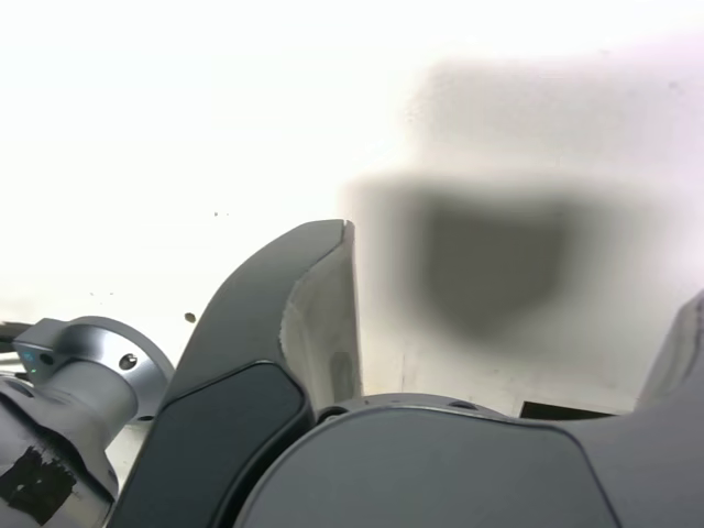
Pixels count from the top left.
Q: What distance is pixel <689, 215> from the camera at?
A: 21cm
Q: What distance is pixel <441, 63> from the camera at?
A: 19cm
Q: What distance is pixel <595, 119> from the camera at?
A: 19cm
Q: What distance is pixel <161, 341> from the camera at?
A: 32cm
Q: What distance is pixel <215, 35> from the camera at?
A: 21cm
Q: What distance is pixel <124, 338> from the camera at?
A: 31cm
